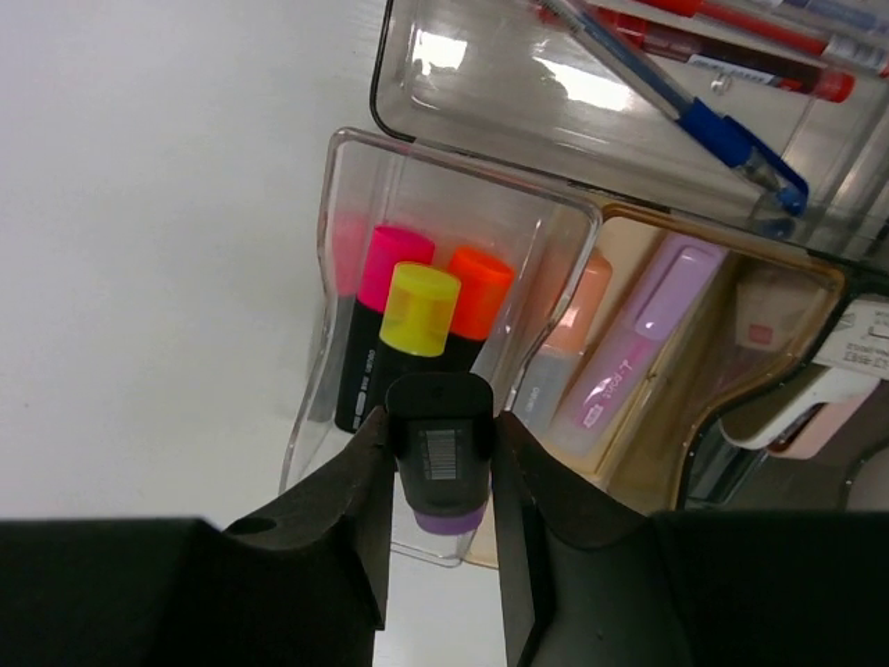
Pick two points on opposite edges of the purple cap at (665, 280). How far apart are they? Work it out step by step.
True size ≈ 2.2 cm
Edges: (647, 269), (694, 299)
Size in the image = √((694 - 647)² + (299 - 269)²) = 56 px
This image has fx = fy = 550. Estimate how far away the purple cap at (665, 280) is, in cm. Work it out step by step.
Depth = focal length · true size / size in the image = 550 · 2.2 / 56 = 21.6 cm
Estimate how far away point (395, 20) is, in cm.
19.3
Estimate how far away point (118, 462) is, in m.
0.305
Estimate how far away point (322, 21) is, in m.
0.194
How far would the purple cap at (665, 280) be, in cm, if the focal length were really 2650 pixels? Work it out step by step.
Depth = focal length · true size / size in the image = 2650 · 2.2 / 56 = 104.1 cm
